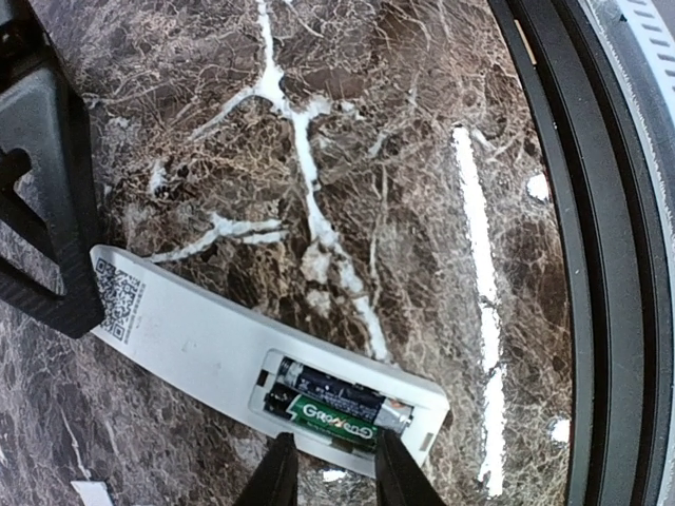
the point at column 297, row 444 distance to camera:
10.8cm.
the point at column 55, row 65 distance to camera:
6.4cm.
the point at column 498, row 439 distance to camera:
11.6cm.
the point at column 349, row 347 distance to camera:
12.9cm.
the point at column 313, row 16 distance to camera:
15.1cm.
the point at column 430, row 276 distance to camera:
12.8cm.
